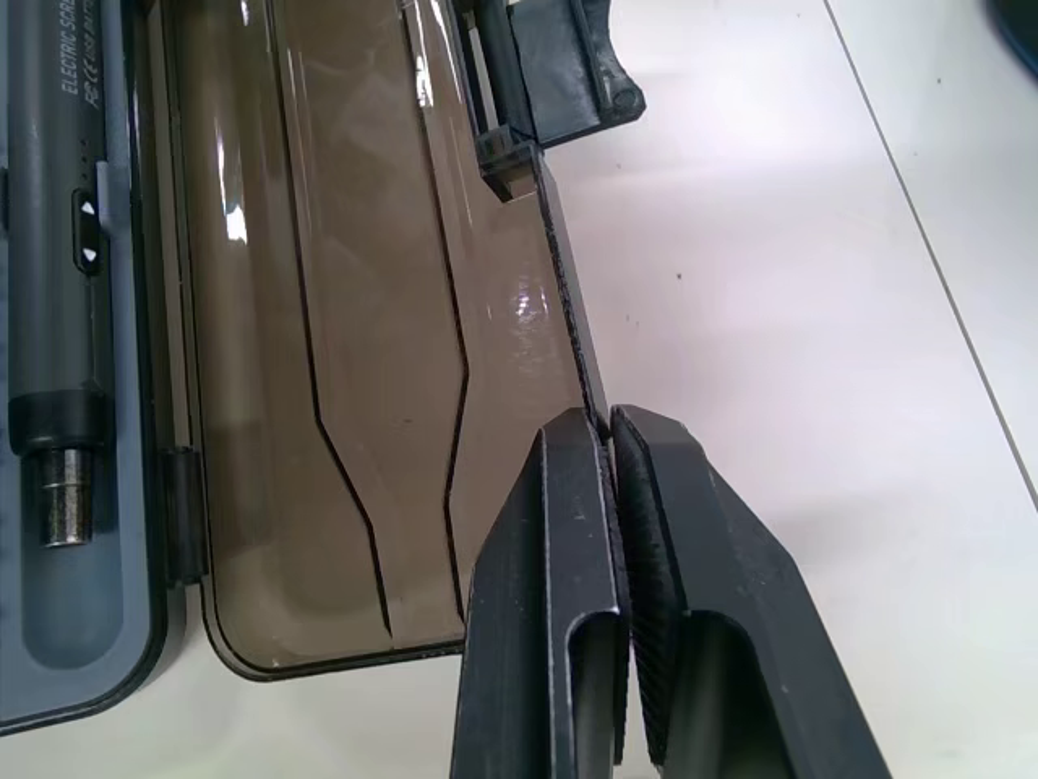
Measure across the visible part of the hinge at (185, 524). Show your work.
Real span ≈ 2.9 cm
Opposite edges: (180, 446), (189, 582)
Span in the image = √((189 - 180)² + (582 - 446)²) = 136 px
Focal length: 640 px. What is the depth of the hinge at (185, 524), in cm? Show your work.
Distance from the camera = focal length × real span / span in the image = 640 × 2.9 / 136 = 13.6 cm
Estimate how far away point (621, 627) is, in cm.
6.0
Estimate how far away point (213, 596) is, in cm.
13.2
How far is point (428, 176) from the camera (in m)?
0.143
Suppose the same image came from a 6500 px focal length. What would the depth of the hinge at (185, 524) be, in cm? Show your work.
Distance from the camera = focal length × real span / span in the image = 6500 × 2.9 / 136 = 138.6 cm
